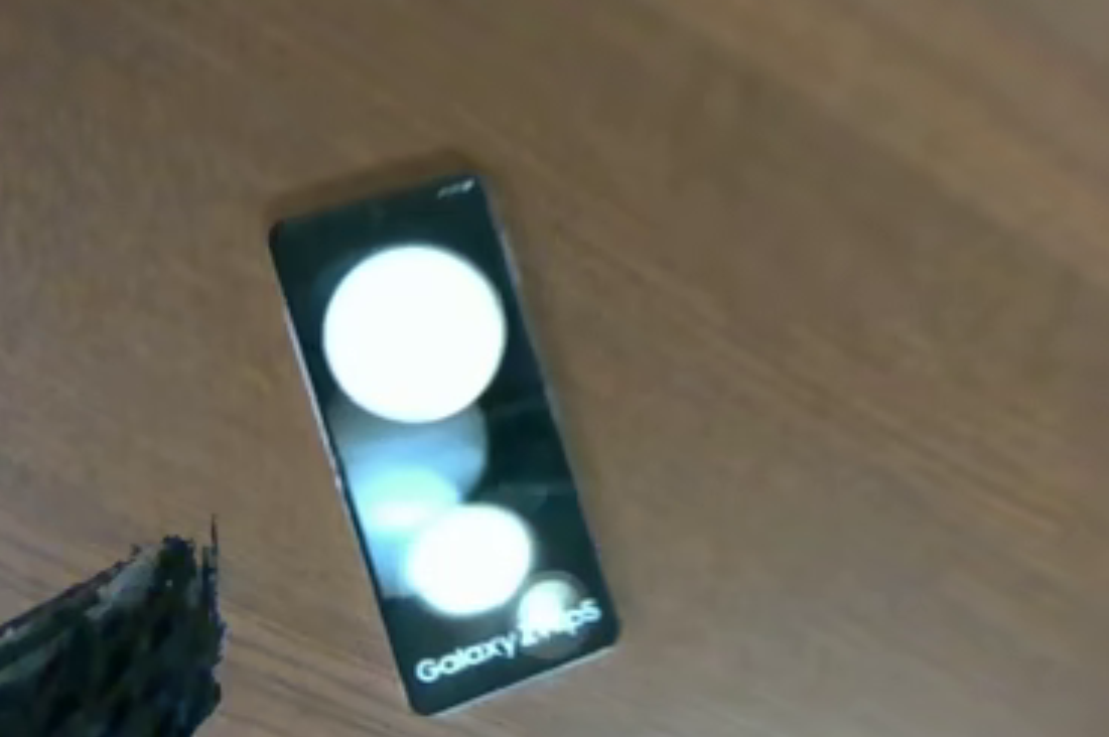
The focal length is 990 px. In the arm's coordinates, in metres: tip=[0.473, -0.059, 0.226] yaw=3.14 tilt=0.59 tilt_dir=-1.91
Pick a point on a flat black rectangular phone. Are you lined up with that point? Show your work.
Flat black rectangular phone: pixel (442, 439)
Going straight down, the gripper lands at: (537, 438)
Error right in the image ≈ -0.030 m
Error up in the image ≈ 0.000 m
Image right, in the arm's axes = (cos(yaw), sin(yaw)) = (cos(3.14), sin(3.14)) = (-1.000, 0.002)
Image up, in the arm's axes = (-sin(yaw), cos(yaw)) = (-0.002, -1.000)
Move = error right * image right + error up * image up = -0.030 * (-1.000, 0.002) + 0.000 * (-0.002, -1.000) = (0.030, 0.000) m
Goal = tip + move = (0.473, -0.059) + (0.030, 0.000) = (0.503, -0.059) m
Distance to move = sqrt(0.030^2 + 0.000^2) = 0.030 m
Lined up (within 0.02 m)? 0.030 >= 0.02, so no
